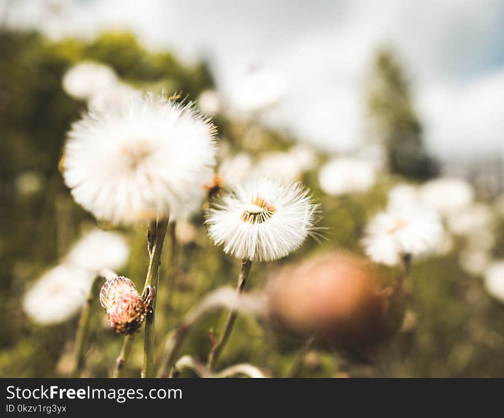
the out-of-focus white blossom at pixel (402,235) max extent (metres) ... 0.04
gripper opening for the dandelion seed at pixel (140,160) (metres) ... 0.04
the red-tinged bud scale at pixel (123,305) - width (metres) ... 0.01
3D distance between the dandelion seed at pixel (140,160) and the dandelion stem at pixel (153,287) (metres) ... 0.04
